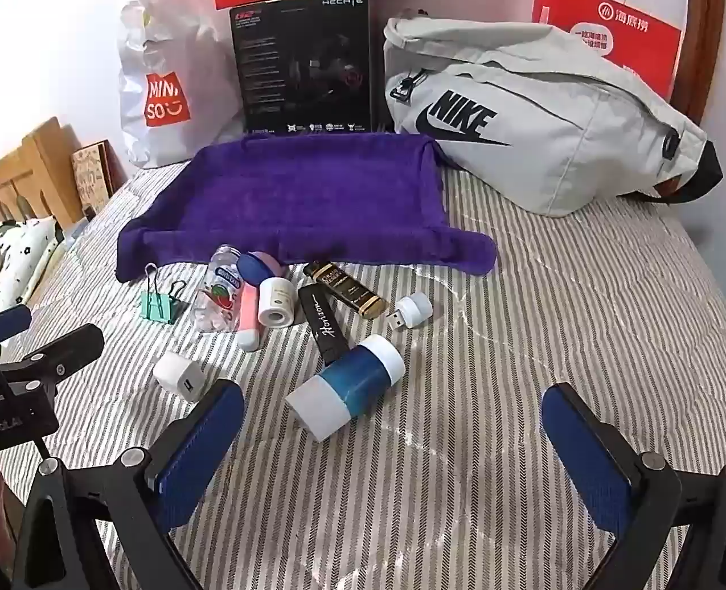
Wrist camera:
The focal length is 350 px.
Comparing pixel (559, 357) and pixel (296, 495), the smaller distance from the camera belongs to pixel (296, 495).
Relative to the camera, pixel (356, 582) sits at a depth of 15.3 cm.
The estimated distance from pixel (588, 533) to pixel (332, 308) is 25.8 cm.
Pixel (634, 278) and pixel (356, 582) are 36.4 cm apart.
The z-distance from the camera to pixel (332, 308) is 28.8 cm.
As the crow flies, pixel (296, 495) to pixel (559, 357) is 21.4 cm.
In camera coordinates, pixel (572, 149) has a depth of 27.6 cm.
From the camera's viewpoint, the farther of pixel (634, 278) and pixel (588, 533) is pixel (634, 278).
